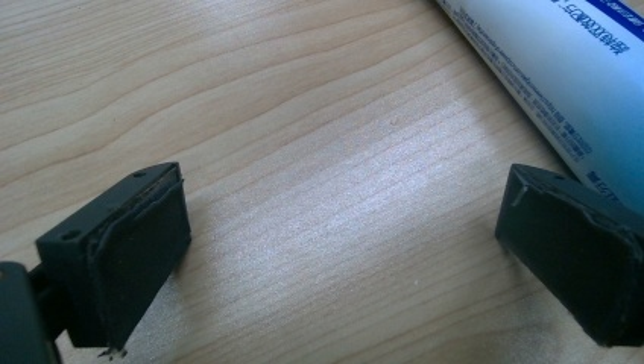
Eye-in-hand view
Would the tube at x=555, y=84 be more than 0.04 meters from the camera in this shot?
Yes.
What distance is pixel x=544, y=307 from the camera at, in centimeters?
Approximately 9.2 centimeters.
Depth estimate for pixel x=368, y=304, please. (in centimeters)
Approximately 9.2 centimeters.
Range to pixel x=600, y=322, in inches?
Approximately 2.4 inches.
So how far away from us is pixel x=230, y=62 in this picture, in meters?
Approximately 0.124 meters.
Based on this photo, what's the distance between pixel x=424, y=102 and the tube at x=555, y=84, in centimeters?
Approximately 3.9 centimeters.
